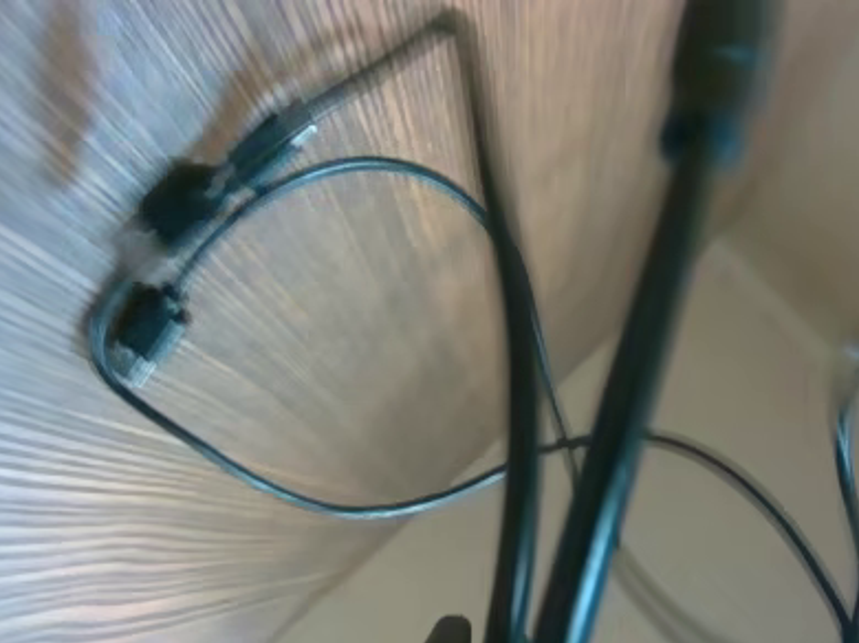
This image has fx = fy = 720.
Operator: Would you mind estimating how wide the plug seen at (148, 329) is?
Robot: 0.016 meters
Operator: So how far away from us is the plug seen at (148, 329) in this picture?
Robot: 0.198 meters
